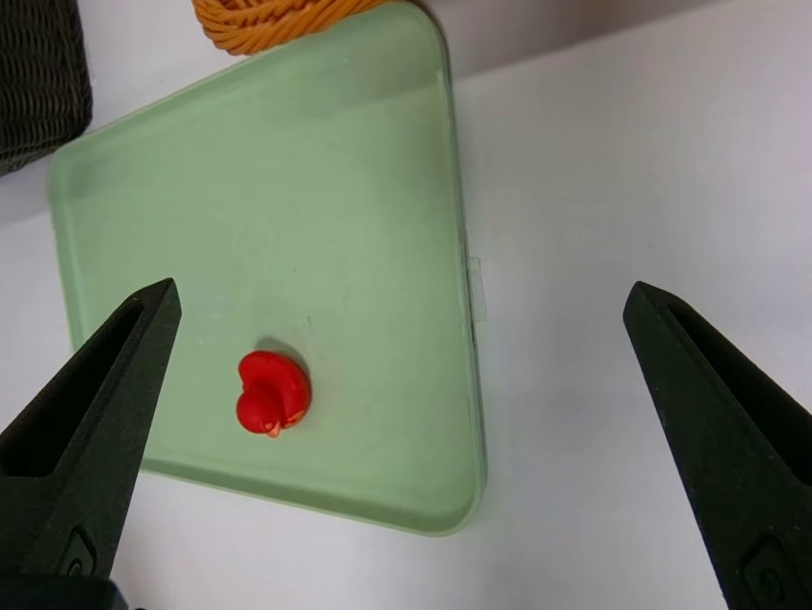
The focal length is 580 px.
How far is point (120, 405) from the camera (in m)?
0.089
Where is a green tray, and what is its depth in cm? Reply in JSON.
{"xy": [267, 189], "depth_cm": 35.2}
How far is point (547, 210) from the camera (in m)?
0.254
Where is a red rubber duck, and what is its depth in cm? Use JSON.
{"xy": [275, 382], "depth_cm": 34.1}
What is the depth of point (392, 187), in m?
0.298
